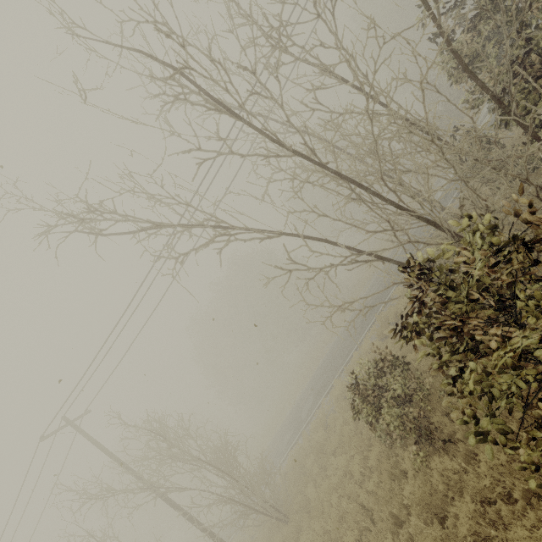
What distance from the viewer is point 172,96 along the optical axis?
5926 mm

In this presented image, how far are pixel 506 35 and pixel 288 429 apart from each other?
2371 centimetres

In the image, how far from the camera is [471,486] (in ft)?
17.6

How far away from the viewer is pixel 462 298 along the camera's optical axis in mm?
4168

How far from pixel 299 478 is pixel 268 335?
23563 mm

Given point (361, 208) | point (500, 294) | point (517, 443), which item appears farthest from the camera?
point (361, 208)

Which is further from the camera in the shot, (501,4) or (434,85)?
(434,85)

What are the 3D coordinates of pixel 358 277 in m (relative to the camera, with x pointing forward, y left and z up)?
(30.56, -9.89, -0.72)

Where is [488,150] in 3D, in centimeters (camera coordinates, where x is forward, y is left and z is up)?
(888, -711, 395)

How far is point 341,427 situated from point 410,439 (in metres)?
4.54

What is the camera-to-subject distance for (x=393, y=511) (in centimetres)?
663

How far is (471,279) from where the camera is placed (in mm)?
3146

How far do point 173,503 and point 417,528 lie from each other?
41.2ft

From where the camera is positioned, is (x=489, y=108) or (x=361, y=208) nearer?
(x=489, y=108)

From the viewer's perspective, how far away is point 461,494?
5629 mm

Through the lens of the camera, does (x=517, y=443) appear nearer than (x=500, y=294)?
Yes

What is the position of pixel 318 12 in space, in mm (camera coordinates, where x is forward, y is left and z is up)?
(5543, -961, 5292)

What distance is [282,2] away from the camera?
555 cm

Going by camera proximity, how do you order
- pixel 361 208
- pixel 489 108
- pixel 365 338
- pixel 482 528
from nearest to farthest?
pixel 482 528 → pixel 489 108 → pixel 365 338 → pixel 361 208

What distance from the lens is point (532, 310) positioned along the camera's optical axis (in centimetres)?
339

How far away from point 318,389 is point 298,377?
1218cm
